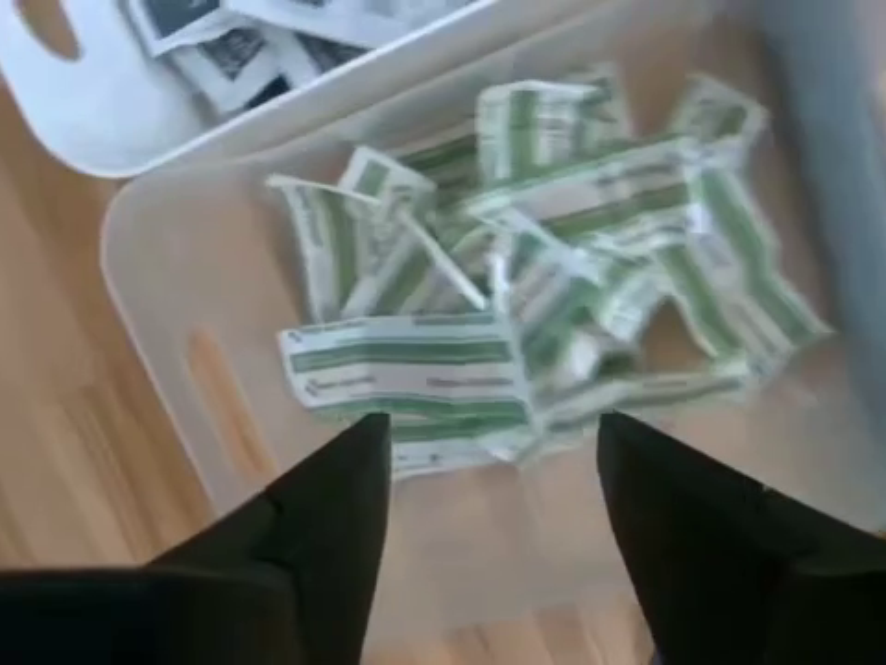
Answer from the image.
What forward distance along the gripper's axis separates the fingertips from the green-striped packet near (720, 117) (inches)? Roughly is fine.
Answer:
4 in
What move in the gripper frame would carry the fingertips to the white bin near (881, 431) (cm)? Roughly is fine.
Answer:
12 cm right, 4 cm down, 7 cm forward
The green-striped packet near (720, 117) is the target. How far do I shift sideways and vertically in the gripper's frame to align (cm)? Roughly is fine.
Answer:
7 cm right, 5 cm up
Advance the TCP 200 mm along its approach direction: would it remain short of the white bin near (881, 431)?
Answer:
no
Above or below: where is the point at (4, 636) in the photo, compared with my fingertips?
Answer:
below
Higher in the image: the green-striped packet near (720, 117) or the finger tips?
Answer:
the green-striped packet near (720, 117)
